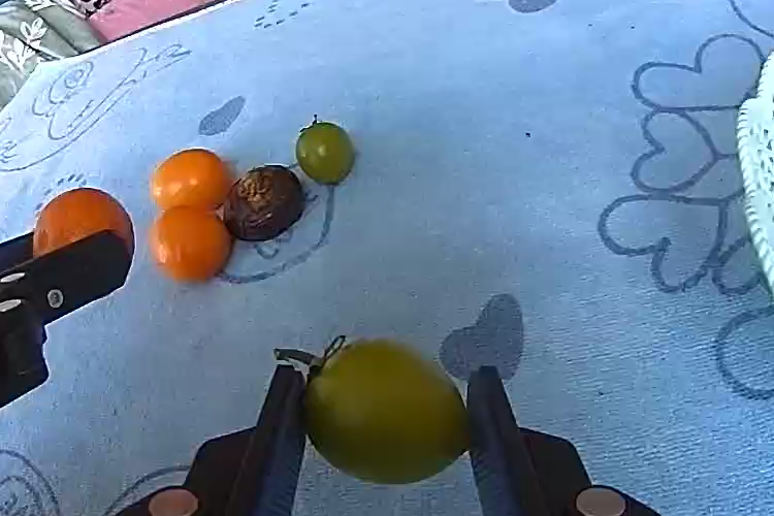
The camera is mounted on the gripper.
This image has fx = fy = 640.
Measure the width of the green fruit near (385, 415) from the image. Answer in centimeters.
3 centimeters
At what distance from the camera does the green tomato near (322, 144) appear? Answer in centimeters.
31 centimeters
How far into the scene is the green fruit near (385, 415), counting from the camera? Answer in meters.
0.11 meters
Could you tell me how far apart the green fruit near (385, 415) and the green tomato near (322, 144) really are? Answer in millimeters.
213 millimeters
